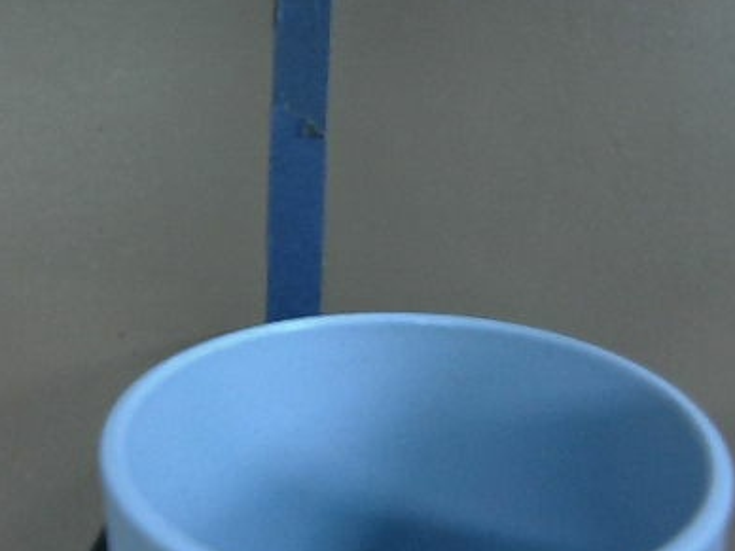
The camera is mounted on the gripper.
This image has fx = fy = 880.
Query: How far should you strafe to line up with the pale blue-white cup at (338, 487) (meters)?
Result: 0.008 metres left, roughly.
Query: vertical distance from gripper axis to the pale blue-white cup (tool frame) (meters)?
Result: The pale blue-white cup is 0.008 metres up.
